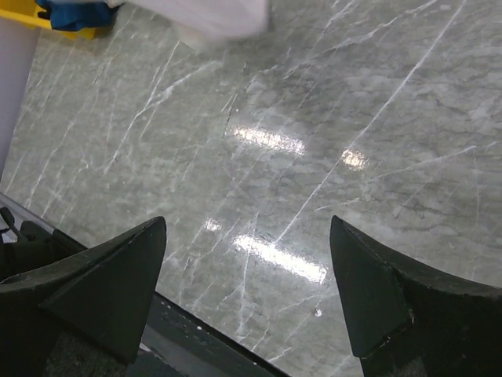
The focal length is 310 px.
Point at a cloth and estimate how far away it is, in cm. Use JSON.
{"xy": [68, 17], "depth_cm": 45.3}
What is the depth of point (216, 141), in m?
0.39
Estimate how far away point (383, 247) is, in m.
0.10
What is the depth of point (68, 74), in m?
0.55
